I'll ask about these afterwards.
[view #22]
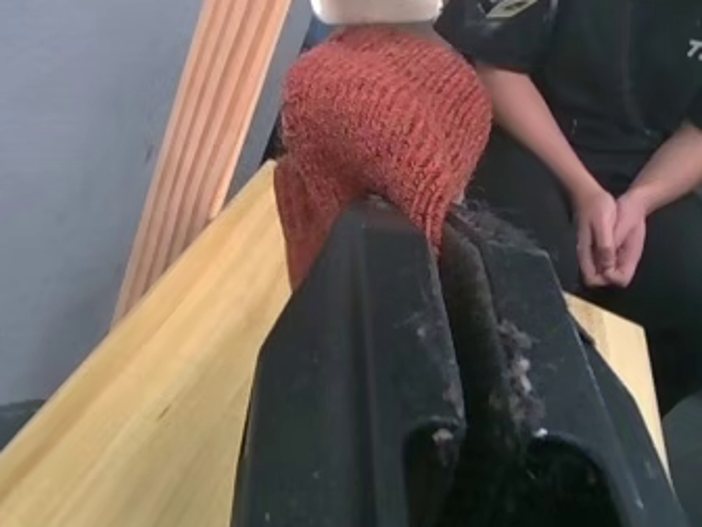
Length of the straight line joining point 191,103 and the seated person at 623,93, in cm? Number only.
64.5
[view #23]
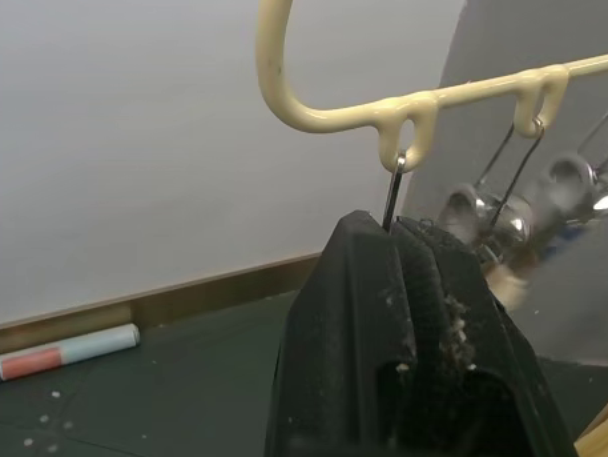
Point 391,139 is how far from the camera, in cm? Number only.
12.1
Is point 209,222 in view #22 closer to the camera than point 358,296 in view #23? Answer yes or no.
No
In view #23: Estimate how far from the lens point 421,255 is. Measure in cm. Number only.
7.9
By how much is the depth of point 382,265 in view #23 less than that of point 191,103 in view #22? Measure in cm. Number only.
43.4
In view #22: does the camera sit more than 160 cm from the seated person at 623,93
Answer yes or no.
No
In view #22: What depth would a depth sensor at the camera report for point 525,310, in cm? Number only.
7.2
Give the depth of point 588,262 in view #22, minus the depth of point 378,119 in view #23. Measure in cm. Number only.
86.6
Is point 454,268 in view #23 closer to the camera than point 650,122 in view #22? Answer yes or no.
Yes
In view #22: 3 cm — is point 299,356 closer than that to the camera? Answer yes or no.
No
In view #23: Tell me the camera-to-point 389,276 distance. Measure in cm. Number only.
7.2
